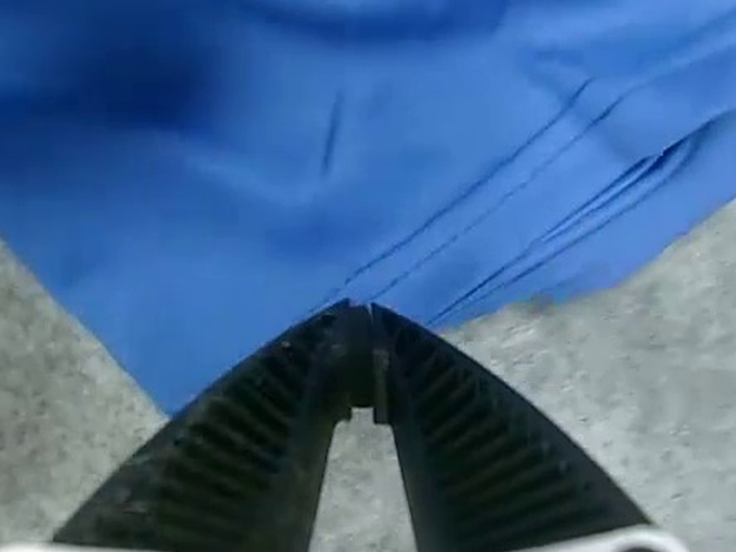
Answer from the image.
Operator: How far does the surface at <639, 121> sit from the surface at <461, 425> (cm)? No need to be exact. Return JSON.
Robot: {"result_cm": 8}
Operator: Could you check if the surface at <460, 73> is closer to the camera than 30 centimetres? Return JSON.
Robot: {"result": true}
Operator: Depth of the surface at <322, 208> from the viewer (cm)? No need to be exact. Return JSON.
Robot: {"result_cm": 16}
